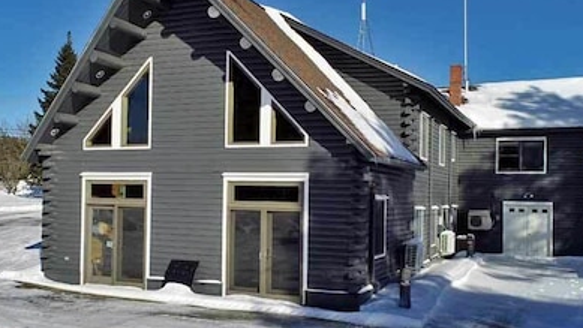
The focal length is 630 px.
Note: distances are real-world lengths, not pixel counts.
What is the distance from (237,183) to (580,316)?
23.0 feet

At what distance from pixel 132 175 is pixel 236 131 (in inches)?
107

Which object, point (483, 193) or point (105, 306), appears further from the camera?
point (483, 193)

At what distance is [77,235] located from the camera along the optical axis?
14.3 metres

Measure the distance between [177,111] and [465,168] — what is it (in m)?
14.3

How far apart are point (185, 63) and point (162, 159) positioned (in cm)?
213

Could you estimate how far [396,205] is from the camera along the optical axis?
1480 cm

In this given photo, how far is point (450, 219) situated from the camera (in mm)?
22807

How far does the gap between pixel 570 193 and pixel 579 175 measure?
73 cm

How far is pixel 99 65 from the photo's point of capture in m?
13.7

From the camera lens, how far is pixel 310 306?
11.9 metres

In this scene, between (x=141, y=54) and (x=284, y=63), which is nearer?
(x=284, y=63)

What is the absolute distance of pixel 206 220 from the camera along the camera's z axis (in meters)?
12.9

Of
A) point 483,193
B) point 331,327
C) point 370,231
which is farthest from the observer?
point 483,193

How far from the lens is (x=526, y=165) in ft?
77.7

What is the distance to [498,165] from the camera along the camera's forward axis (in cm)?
2397

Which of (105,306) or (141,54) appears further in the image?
(141,54)

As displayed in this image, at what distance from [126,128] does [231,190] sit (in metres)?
3.13

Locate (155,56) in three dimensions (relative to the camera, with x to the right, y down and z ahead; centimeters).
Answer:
(-300, -237, 1381)

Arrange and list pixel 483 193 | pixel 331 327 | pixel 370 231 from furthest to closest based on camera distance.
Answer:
pixel 483 193 → pixel 370 231 → pixel 331 327

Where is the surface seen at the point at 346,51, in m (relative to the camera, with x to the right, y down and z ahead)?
(1.48, -3.00, 16.80)

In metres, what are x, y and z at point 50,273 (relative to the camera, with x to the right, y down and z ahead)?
(-5.67, 2.57, 14.61)

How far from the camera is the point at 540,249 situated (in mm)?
23423
